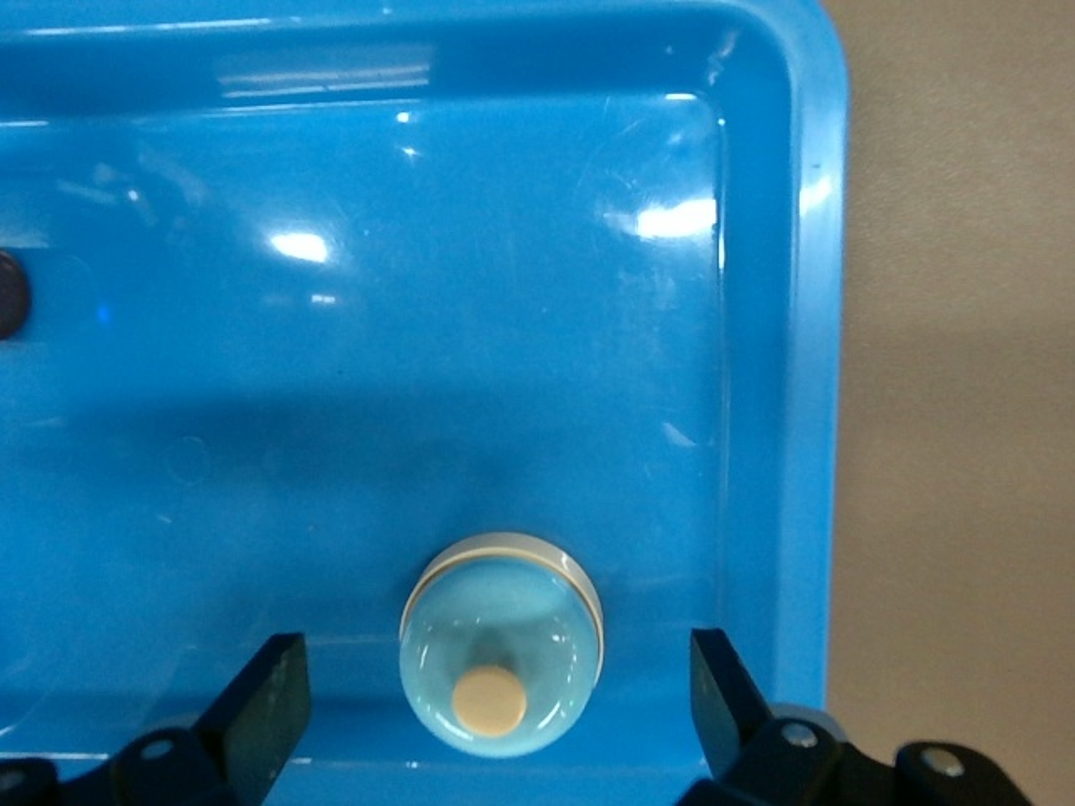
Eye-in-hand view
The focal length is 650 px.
* **the blue bell span across:** 60mm.
